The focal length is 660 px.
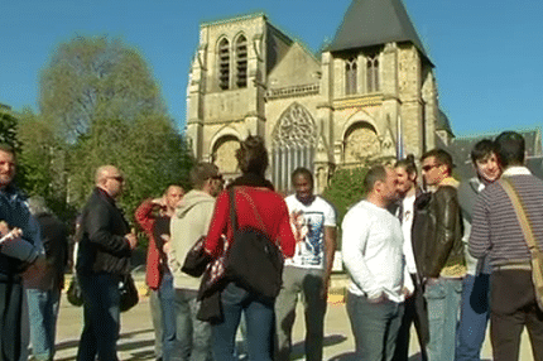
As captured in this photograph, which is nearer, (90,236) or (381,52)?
(90,236)

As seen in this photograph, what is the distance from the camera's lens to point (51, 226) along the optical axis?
7531 mm

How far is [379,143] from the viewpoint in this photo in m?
41.7

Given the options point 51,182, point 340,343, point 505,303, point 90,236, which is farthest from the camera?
point 51,182

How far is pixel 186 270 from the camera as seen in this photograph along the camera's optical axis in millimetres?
4538

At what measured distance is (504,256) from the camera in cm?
394

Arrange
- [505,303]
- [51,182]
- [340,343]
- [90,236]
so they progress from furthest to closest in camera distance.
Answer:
[51,182], [340,343], [90,236], [505,303]

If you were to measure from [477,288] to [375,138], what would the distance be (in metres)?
38.0

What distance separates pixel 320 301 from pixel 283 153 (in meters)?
39.4

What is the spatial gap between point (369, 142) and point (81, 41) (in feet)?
61.1

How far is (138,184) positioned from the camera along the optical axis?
111ft

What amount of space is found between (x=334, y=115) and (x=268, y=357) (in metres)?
39.7

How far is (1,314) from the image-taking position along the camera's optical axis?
440 cm

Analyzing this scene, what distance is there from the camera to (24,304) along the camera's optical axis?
478cm

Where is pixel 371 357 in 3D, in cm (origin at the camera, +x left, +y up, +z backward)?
(-65, -114, -418)

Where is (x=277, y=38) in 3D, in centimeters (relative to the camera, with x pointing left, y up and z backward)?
(-46, 1106, -5183)

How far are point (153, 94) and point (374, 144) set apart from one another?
1487 centimetres

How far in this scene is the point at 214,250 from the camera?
432cm

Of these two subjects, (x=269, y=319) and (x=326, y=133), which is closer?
(x=269, y=319)

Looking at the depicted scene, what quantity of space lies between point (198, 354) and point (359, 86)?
39336 mm

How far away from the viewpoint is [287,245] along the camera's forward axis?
441cm

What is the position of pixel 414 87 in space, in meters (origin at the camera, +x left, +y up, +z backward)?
(-9.10, 5.88, -41.81)

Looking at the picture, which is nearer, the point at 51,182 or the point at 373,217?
the point at 373,217
